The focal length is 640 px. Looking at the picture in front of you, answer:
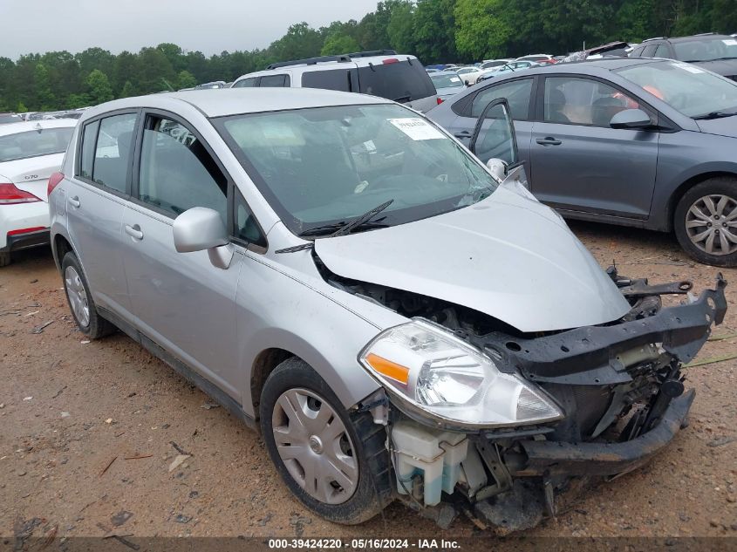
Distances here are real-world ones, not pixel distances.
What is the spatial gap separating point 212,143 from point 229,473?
5.33 feet

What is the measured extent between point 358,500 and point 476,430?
2.29 ft

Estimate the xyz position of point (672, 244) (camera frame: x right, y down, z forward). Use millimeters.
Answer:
(2745, -284, 5781)

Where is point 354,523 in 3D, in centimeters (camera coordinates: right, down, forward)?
(-6, 100, 259)

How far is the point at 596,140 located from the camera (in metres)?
5.66

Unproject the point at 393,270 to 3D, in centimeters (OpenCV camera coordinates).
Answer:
(10, -2, 250)

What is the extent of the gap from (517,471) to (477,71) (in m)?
33.3

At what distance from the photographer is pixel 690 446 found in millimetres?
3010

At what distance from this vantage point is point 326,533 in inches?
106

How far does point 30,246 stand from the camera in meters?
6.93

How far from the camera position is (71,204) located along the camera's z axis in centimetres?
444

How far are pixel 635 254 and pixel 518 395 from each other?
4045 mm

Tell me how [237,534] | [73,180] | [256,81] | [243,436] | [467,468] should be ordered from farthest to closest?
[256,81] > [73,180] > [243,436] > [237,534] > [467,468]

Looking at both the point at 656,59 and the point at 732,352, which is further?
the point at 656,59

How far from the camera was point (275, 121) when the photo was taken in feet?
10.8

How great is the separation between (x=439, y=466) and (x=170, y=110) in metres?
2.39

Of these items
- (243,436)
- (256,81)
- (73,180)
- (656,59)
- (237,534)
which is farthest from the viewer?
(256,81)

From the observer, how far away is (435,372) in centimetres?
214

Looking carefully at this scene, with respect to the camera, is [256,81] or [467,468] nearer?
[467,468]

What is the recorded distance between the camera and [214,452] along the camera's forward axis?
338 cm

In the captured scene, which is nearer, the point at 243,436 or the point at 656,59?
the point at 243,436

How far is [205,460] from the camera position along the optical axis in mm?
3311

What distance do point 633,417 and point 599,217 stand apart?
3.47 metres
